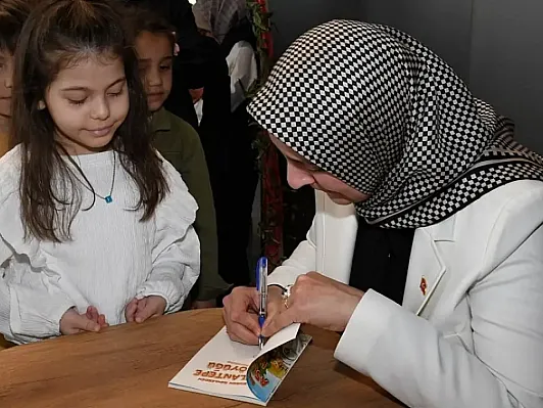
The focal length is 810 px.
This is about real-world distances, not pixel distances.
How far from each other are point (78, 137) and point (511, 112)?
79.2 inches

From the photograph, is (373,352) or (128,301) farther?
(128,301)

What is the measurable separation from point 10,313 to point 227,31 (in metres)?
1.88

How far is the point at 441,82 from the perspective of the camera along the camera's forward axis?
157 centimetres

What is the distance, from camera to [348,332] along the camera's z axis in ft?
4.77

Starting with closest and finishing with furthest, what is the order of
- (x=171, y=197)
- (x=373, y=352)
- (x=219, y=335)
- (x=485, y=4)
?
1. (x=373, y=352)
2. (x=219, y=335)
3. (x=171, y=197)
4. (x=485, y=4)

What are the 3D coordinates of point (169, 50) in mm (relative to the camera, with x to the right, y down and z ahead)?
(-333, -502, 2662)

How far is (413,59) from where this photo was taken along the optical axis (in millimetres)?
1559

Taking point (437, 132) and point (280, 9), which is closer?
point (437, 132)

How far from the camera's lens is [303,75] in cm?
149

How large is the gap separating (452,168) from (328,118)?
0.86 feet

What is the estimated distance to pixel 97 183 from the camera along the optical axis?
2.02 metres

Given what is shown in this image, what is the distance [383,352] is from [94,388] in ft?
1.87

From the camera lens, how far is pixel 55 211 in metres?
1.95

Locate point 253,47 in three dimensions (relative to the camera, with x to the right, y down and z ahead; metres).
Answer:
(-0.08, -0.69, 3.58)

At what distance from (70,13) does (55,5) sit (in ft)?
0.18

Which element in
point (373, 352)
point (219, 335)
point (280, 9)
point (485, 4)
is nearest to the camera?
point (373, 352)

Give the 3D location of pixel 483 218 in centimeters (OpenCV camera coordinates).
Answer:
(39, 3, 151)

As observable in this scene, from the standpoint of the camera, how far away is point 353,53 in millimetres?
1478

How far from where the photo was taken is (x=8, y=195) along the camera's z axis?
193 centimetres

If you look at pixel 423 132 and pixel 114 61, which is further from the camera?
pixel 114 61

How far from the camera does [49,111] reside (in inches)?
78.9

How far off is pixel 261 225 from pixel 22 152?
1946 mm
